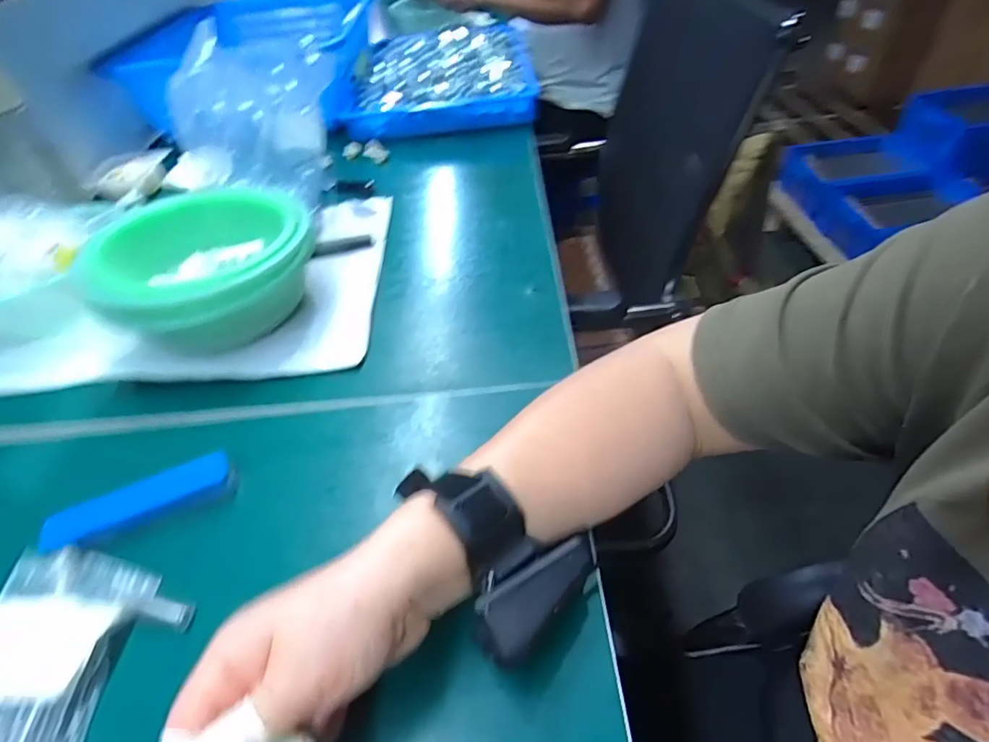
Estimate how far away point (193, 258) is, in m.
0.437
